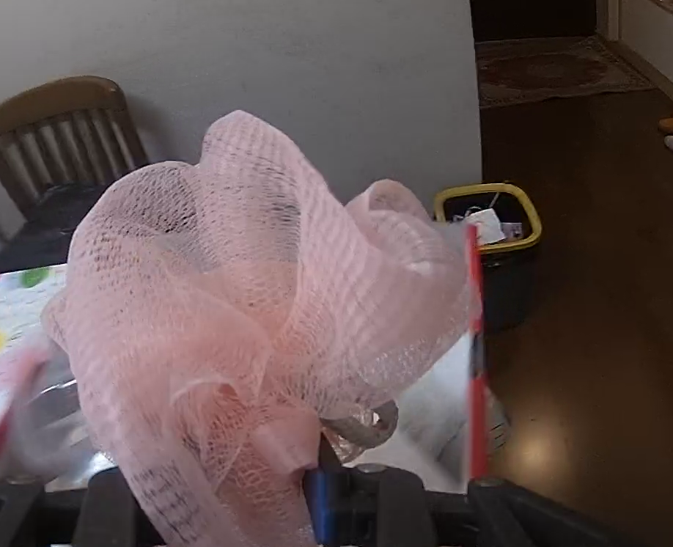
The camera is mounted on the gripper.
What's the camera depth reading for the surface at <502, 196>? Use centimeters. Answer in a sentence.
Along the camera's viewing axis, the surface at <502, 196> is 124.9 cm out.
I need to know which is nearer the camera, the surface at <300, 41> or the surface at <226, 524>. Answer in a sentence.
Out of the surface at <300, 41> and the surface at <226, 524>, closest to the camera is the surface at <226, 524>.
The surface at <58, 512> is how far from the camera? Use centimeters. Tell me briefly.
The surface at <58, 512> is at a depth of 7.7 cm.
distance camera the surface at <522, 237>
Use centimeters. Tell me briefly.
The depth of the surface at <522, 237> is 117.7 cm.
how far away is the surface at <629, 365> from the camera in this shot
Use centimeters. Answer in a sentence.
Seen from the camera, the surface at <629, 365> lies at a depth of 119.6 cm.
